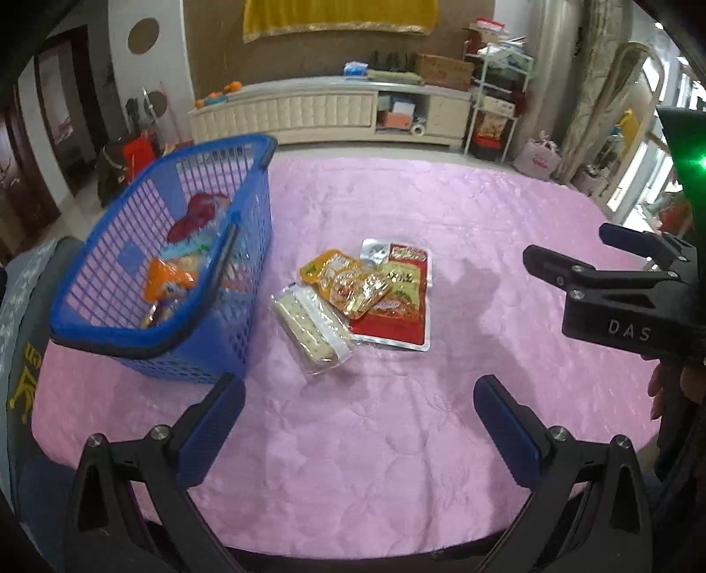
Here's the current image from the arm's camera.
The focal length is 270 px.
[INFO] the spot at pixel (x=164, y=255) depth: 26 cm
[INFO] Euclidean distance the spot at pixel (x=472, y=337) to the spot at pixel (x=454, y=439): 10 cm
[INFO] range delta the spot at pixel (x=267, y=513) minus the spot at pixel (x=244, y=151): -11 cm
